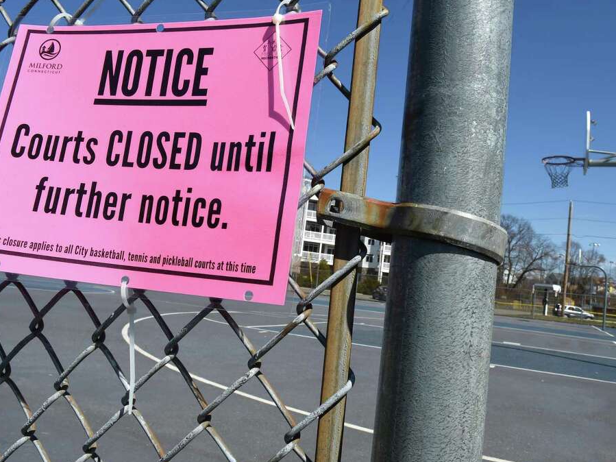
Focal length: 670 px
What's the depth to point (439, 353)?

The depth is 16.9 inches.

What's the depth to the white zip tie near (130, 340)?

The depth is 23.2 inches.

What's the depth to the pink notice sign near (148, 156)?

The depth is 23.5 inches.

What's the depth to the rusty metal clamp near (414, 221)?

The depth is 17.2 inches.

